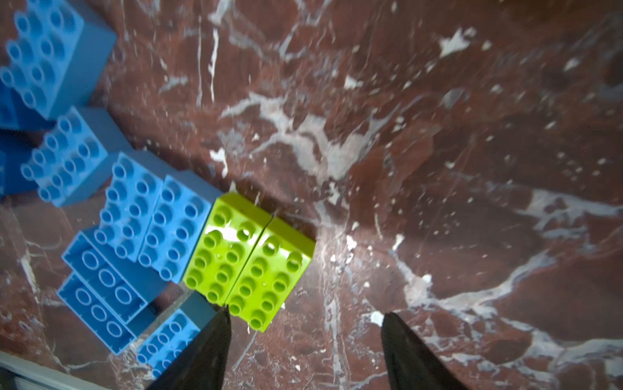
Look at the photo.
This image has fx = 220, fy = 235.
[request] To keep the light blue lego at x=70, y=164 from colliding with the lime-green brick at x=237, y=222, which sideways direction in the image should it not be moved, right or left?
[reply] Right
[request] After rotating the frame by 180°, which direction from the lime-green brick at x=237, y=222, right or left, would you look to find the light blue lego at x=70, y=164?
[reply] Right
